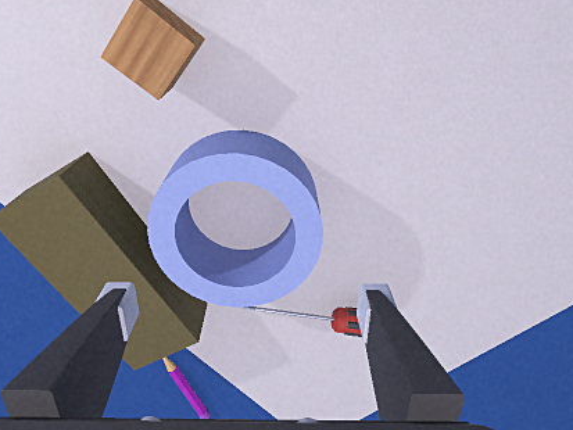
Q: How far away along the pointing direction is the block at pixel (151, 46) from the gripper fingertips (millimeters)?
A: 125 millimeters in the pointing direction.
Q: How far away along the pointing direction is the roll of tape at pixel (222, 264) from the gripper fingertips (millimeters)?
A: 140 millimeters in the pointing direction.
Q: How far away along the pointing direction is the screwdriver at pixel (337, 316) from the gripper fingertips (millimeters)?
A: 148 millimeters in the pointing direction.
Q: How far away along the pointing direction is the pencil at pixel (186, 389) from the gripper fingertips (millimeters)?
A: 157 millimeters in the pointing direction.
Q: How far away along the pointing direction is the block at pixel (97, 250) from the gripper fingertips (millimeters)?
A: 118 millimeters in the pointing direction.
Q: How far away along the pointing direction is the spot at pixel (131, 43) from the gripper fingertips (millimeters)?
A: 125 millimeters in the pointing direction.
